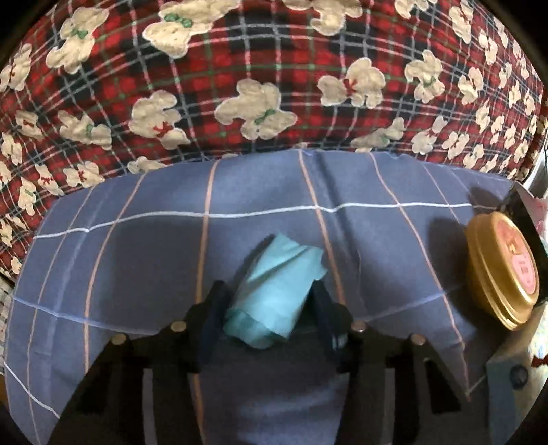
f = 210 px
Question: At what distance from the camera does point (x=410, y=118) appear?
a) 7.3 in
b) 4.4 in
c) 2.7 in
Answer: a) 7.3 in

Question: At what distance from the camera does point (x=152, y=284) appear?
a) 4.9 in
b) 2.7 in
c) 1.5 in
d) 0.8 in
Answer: a) 4.9 in

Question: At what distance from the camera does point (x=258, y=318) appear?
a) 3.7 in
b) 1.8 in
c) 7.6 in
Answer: a) 3.7 in

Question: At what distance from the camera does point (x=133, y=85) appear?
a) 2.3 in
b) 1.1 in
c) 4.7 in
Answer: c) 4.7 in

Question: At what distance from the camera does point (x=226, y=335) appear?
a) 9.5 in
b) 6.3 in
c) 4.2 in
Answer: c) 4.2 in

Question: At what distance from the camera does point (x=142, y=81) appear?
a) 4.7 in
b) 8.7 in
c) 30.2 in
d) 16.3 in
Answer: a) 4.7 in

